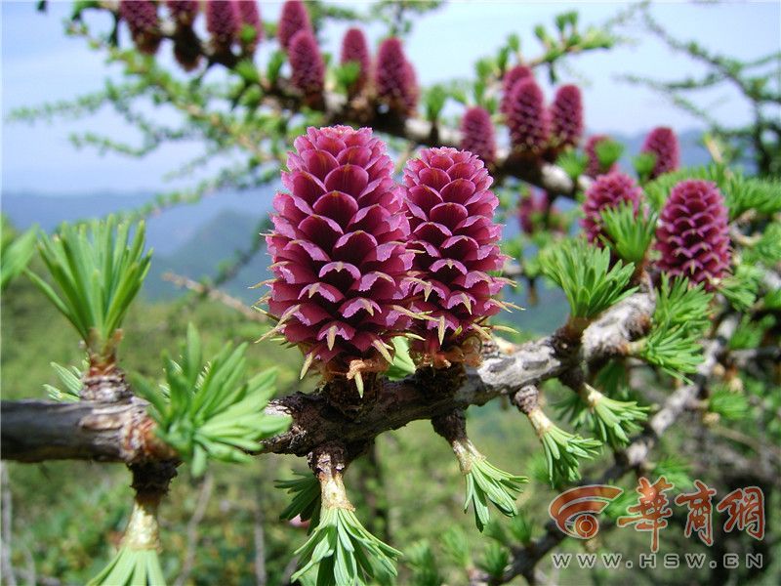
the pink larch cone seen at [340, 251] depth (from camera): 8.9 centimetres
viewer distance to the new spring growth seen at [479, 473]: 9.5 centimetres
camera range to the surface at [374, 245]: 8.8 centimetres
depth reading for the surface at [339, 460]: 9.2 centimetres
